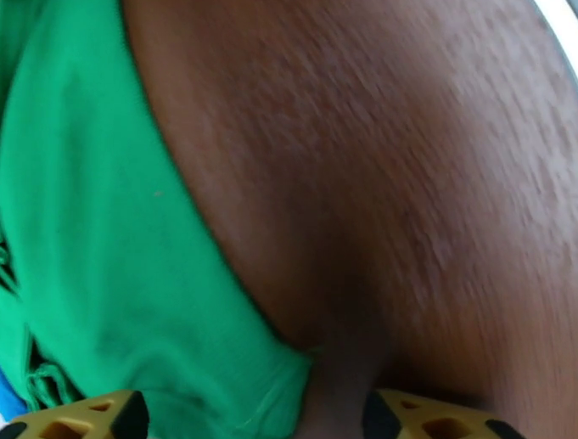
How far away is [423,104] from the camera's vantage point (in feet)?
0.231

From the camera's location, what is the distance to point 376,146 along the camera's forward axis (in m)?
0.078

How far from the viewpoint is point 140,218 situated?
11.0 centimetres

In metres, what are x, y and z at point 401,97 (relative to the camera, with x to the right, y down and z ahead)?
(0.025, -0.027, 0.072)

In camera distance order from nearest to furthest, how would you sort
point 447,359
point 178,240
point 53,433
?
point 53,433 → point 447,359 → point 178,240

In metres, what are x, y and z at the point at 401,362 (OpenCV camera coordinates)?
(0.031, 0.038, 0.087)

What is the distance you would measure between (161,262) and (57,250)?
71 millimetres

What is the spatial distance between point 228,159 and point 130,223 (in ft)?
0.147

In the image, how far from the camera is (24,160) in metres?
0.137

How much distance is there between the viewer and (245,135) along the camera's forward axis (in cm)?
9.0

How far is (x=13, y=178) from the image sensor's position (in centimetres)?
14.3

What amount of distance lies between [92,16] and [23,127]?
0.070 metres

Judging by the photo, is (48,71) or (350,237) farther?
(48,71)

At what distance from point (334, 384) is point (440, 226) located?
2.09 inches

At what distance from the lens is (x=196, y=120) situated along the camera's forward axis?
0.314ft

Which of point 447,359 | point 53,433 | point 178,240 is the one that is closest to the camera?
point 53,433

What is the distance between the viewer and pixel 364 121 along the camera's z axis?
0.254 ft

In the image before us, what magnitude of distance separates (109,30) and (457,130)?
4.45 inches

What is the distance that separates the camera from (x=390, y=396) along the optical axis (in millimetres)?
84

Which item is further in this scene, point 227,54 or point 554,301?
point 227,54

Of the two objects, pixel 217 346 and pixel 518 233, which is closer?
pixel 518 233

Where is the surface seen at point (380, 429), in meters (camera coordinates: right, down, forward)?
(0.025, 0.054, 0.078)

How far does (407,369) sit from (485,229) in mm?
43
